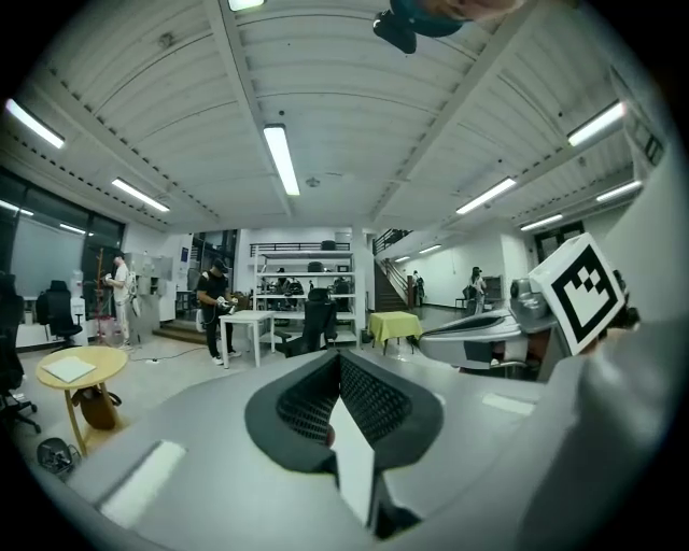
Compared with the point at (231, 161), is the point at (335, 211) farther from the camera?
Answer:
Yes
In three-dimensional space, how far apart are the point at (370, 179) and the point at (335, 211)? Answer in feet. Just the number.
Answer:
4.8
Find the distance between the point at (438, 258) and the camera. Answer in feet. Just the number.
Answer:
17.1
Which is nearer to the camera, would you say: the point at (362, 205) or the point at (370, 179)?
Answer:
point at (370, 179)
Next: the point at (402, 146) or the point at (429, 140), which is closer to the camera?
Answer:
point at (429, 140)
Tell me the distance between the point at (402, 146) and the point at (438, 258). Answer in feet. Just the number.
Answer:
15.0
